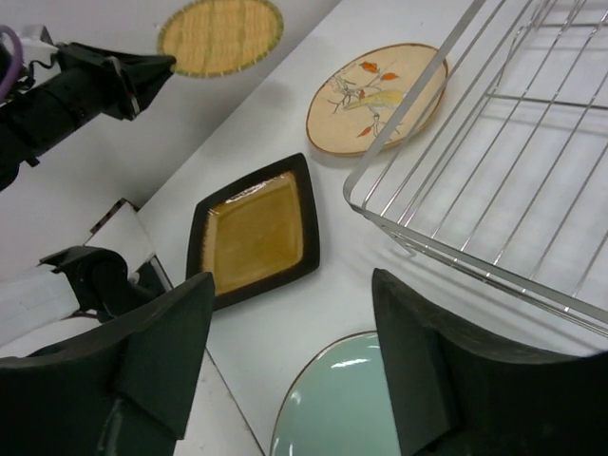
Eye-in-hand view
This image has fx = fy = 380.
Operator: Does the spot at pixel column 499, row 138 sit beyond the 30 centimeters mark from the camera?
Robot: yes
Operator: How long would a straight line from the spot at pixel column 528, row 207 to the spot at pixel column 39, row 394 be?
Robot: I get 38.2 centimeters.
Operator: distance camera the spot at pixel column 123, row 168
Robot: Approximately 70.6 centimeters.
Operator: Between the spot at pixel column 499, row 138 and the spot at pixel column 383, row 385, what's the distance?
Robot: Estimated: 28.2 centimeters.
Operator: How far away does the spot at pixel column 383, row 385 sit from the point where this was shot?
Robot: I'd estimate 32.0 centimeters.
